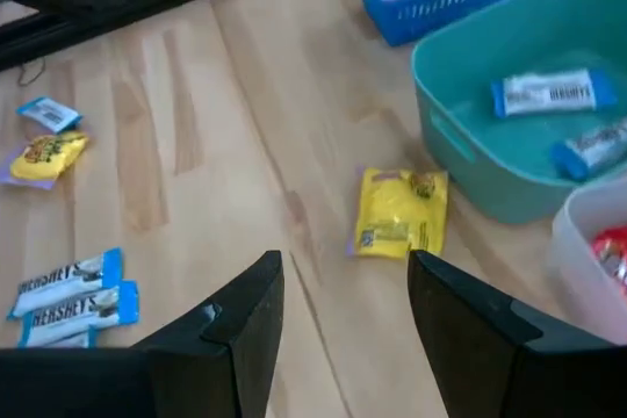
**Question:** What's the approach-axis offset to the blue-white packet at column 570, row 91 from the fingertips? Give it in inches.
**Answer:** 8.5 in in the pointing direction.

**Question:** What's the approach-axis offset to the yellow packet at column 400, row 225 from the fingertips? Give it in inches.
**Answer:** 5.9 in in the pointing direction.

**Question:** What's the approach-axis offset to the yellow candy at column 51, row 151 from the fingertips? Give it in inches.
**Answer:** 10.4 in in the pointing direction.

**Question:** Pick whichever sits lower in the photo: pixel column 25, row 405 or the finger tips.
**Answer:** Pixel column 25, row 405 is lower in the photo.

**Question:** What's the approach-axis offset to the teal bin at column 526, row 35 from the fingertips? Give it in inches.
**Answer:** 9.4 in in the pointing direction.

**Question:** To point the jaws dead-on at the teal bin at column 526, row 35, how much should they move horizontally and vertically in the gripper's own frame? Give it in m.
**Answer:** The gripper should go 0.158 m right and 0.079 m up.

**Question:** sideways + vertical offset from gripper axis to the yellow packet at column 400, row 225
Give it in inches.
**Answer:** Go 1.8 in right and 2.0 in down.

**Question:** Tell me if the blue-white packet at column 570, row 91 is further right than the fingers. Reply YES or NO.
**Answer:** YES

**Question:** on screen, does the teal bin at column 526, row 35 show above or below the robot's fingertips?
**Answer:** The teal bin at column 526, row 35 appears above the robot's fingertips in the image.

